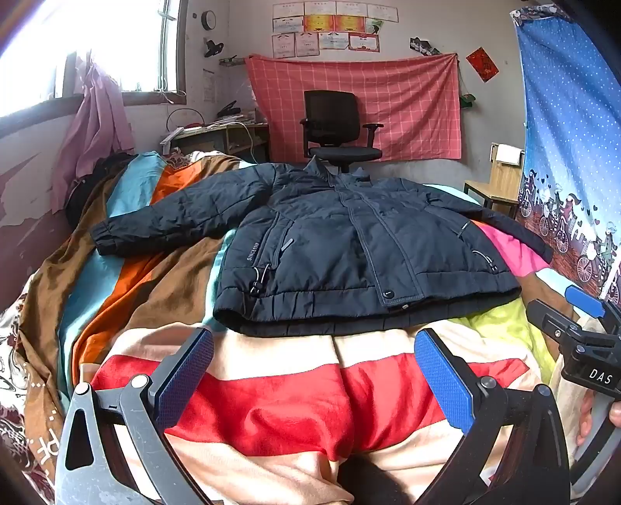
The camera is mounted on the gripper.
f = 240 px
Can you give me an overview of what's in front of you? A dark padded jacket is spread out on a bed covered with a colourful striped blanket. Behind it are a black office chair, a red checked cloth hung on the wall and some papers pinned above it. There is a bright window on the left, and a blue curtain with pictures of bicycles hangs on the right.
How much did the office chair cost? Can't tell from the photo.
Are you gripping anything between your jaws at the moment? No, your jaws are open and nothing is held between them.
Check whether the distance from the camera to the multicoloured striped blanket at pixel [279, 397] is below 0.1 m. No.
